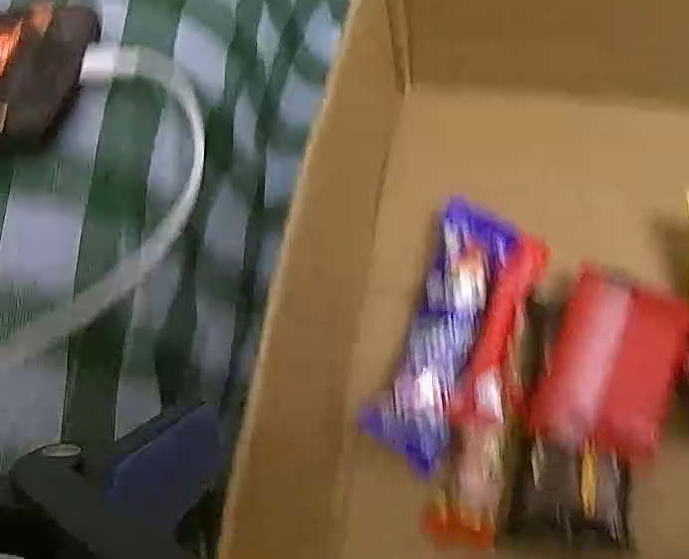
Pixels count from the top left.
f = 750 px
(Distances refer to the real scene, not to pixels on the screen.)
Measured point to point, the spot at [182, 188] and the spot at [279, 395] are 0.114 metres apart.
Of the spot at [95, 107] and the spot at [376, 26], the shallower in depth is the spot at [95, 107].
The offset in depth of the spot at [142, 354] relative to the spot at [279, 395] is 0.046 metres.
